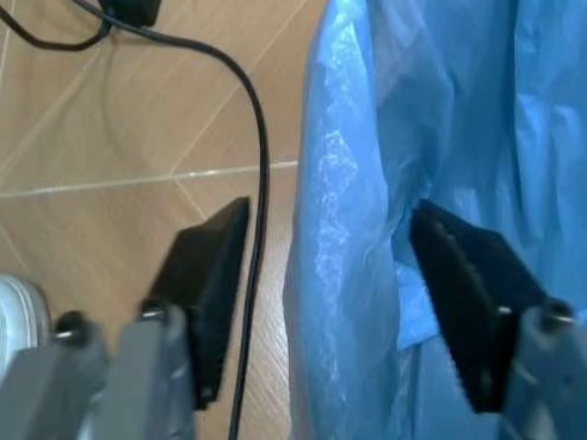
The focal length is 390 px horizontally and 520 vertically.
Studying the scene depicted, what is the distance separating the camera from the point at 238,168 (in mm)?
346

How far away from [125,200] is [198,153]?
0.074m

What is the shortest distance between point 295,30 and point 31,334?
11.95 inches

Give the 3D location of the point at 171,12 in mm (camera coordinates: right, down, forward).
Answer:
(-124, -159, 395)

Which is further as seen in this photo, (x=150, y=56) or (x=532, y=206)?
(x=150, y=56)

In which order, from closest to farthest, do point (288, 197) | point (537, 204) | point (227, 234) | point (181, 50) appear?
point (227, 234)
point (537, 204)
point (288, 197)
point (181, 50)

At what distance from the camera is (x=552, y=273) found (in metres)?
0.219

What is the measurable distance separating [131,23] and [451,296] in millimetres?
389

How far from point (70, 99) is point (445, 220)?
392mm

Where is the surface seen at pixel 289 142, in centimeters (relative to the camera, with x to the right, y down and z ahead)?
(-0.3, -5.2, 34.5)

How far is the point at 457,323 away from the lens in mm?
106

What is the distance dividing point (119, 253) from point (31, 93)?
17.3 centimetres

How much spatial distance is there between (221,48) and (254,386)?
239 millimetres

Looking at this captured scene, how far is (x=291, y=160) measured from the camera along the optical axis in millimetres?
341

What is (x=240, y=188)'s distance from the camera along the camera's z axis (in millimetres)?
341

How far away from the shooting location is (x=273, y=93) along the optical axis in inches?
14.10

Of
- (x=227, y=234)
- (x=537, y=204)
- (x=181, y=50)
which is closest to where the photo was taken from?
(x=227, y=234)

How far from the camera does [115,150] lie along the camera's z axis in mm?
368

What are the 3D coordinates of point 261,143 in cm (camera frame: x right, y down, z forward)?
(-2.8, -5.1, 34.5)

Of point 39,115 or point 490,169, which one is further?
point 39,115

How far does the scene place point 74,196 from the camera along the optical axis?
1.191 ft

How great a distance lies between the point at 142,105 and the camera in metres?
0.374

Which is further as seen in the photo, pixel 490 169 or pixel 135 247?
pixel 135 247
